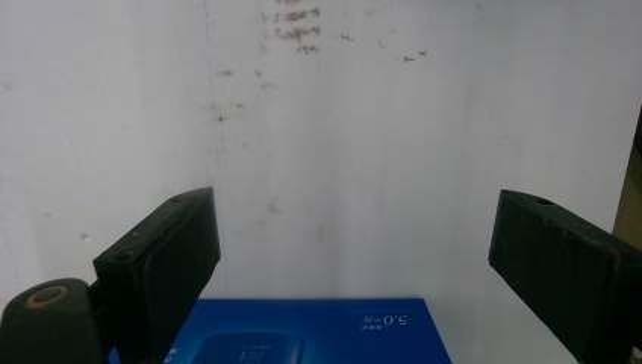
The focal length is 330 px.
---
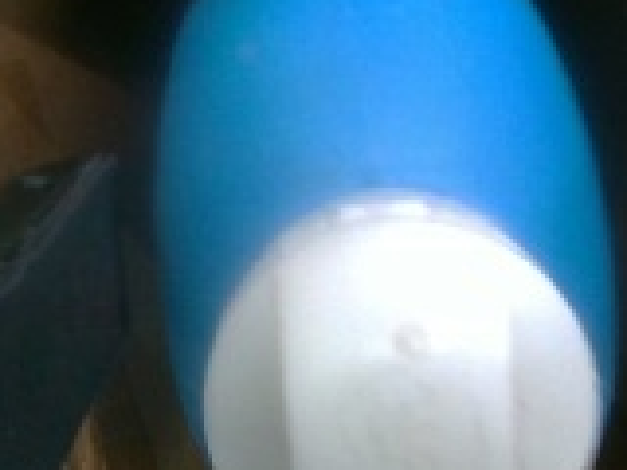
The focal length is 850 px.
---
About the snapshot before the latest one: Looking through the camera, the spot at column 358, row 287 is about 26 cm away.
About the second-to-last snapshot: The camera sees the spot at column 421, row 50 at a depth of 22 cm.
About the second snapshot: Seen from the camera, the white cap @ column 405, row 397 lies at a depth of 7 cm.
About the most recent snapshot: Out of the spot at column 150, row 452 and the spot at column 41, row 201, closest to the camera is the spot at column 41, row 201.
